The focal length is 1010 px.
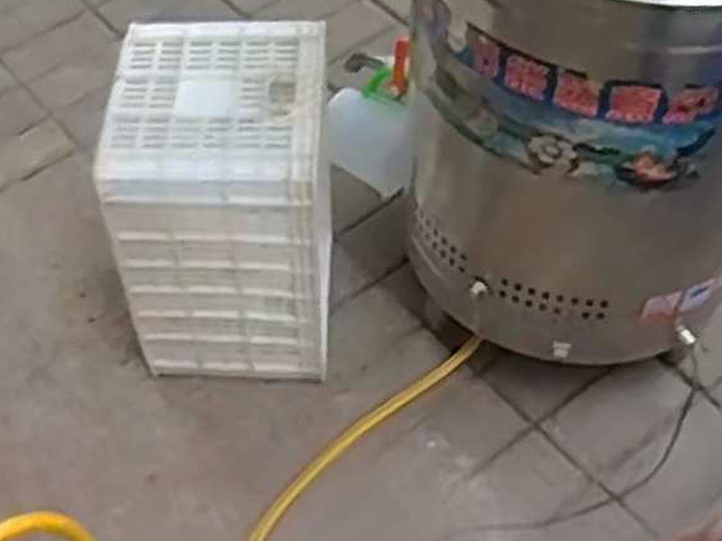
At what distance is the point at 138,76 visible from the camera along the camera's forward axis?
142.8 cm

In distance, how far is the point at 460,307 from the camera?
1.601 m

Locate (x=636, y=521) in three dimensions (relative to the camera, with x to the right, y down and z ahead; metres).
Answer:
(0.415, 0.379, 1.550)

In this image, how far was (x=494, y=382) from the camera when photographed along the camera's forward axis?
5.627ft

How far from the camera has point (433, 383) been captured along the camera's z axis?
169.7cm

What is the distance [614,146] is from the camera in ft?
3.901

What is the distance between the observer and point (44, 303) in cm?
176.0

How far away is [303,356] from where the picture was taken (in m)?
1.652

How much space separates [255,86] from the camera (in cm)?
142.4

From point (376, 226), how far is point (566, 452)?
21.76 inches

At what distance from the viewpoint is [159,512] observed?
160.7cm

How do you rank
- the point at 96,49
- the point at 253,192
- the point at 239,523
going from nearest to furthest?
the point at 253,192
the point at 239,523
the point at 96,49

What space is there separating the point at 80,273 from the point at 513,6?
3.385ft

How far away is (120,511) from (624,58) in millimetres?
1037

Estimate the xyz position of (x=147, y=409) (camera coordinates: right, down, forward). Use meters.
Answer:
(-0.354, 0.230, 1.649)

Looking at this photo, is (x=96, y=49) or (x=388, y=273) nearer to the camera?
(x=388, y=273)

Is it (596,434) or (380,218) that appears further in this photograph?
(380,218)

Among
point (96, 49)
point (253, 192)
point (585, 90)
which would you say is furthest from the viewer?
point (96, 49)

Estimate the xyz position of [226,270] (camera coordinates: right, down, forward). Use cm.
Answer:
(-19.8, 0.0, 147.6)

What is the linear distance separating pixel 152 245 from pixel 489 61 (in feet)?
1.792

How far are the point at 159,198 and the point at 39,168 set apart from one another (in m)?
0.781

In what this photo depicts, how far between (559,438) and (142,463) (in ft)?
2.228

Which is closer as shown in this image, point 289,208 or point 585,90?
point 585,90
